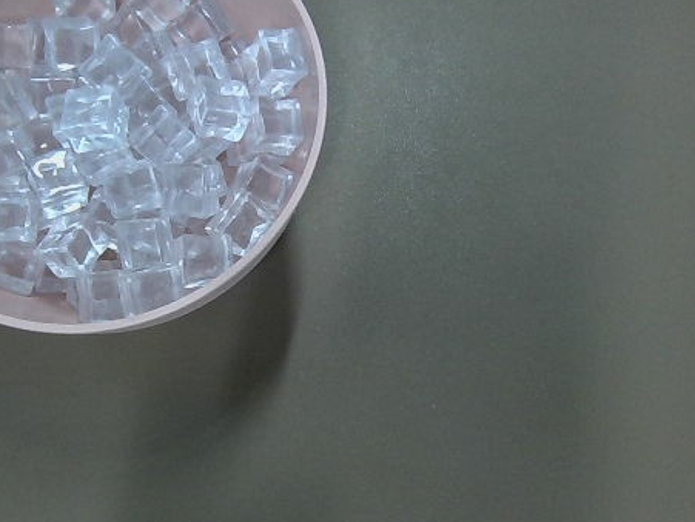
**What's the camera depth reading for the surface at (651, 314)? A rough figure will do.**
378 mm.

**Is it the surface at (22, 0) or the surface at (624, 82) that's farther from the camera?**
The surface at (624, 82).

**Can you measure the surface at (651, 314) to the surface at (22, 0)? A rough figure will do.**
353 mm.

**The surface at (245, 455): less than 800 mm from camera?**
Yes.

**Judging from the image, how far is the surface at (427, 264) from the surface at (467, 37)? A rough figure will do.**
138 mm.

**From the camera, how far is the surface at (463, 384)? A rough figure will do.**
364 mm.

